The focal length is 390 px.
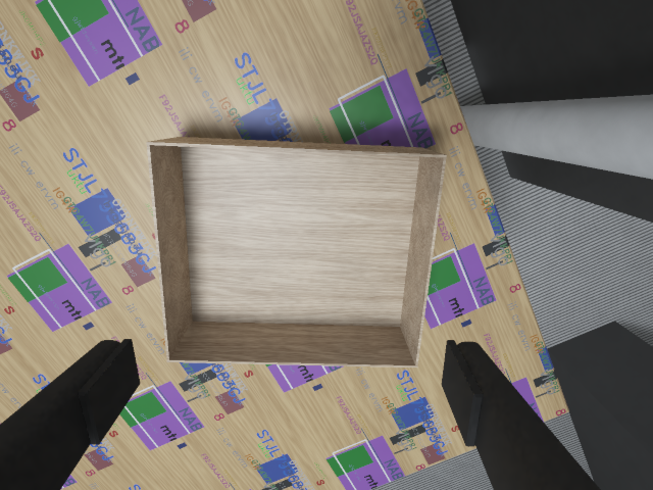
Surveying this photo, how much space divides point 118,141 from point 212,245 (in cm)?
11.8

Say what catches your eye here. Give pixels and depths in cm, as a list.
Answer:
- bin (294, 250): 36.8 cm

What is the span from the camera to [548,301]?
1.322 m

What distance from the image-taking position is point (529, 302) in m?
0.396

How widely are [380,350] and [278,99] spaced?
0.770ft

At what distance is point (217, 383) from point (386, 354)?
18.6 cm

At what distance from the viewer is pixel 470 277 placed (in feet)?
1.263

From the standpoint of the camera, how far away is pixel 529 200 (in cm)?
121.1

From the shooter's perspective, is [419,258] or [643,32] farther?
[643,32]

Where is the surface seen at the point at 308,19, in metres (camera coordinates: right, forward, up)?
(-0.014, 0.312, 0.178)

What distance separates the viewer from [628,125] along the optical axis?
42.6 cm

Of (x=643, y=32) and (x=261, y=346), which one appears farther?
(x=643, y=32)

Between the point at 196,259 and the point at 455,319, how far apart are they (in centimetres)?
26.1

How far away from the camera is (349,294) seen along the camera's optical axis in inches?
15.11

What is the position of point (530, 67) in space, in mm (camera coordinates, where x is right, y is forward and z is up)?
(427, 829, 372)

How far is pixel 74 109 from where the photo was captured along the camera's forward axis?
1.075ft

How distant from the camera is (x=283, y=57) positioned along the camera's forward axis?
0.320 metres

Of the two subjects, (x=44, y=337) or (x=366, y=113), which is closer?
(x=366, y=113)
